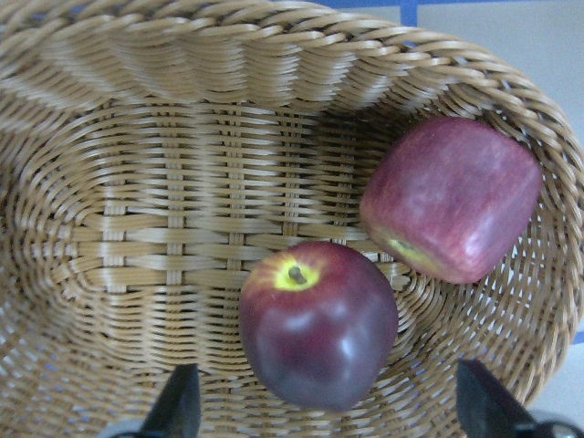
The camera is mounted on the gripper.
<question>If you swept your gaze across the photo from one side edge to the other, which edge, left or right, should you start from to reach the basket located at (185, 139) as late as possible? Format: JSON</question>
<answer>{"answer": "right"}</answer>
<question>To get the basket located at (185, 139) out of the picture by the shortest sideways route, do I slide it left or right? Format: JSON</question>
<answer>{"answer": "left"}</answer>
